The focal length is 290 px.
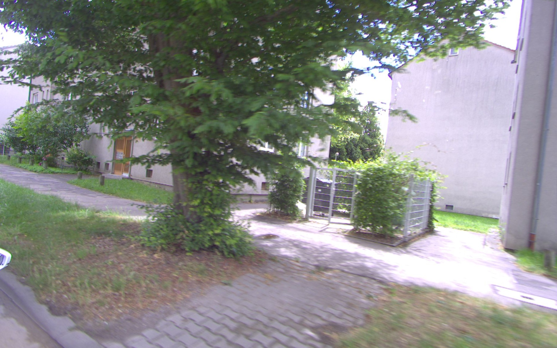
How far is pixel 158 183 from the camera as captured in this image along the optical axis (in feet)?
42.3

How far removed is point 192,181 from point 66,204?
495 centimetres

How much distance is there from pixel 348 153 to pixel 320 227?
170 ft

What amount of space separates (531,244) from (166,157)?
372 inches

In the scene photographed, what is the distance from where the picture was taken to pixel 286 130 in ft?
12.4

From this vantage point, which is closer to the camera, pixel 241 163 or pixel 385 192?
pixel 241 163

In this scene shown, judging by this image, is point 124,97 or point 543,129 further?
point 543,129

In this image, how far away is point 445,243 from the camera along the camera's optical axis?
8.32m

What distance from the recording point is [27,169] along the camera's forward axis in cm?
1544

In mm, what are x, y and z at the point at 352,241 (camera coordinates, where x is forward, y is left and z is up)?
(6870, -1734, -1385)

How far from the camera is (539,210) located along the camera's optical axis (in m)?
7.82

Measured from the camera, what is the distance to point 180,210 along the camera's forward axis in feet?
14.6

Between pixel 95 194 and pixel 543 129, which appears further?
pixel 95 194

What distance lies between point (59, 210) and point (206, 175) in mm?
4045

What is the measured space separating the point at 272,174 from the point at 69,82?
11.3ft

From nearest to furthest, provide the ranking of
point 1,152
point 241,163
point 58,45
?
point 58,45, point 241,163, point 1,152

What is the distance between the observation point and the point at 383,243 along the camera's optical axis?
22.9 ft

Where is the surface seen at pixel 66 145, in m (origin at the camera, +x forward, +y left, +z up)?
(16.46, 12.28, 2.00)

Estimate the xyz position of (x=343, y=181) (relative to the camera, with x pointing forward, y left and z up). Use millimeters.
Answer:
(12698, -2839, -9)

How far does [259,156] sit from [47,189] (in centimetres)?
899

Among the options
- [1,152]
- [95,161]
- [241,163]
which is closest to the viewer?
[241,163]

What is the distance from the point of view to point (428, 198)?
396 inches

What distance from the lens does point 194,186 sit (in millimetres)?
4216
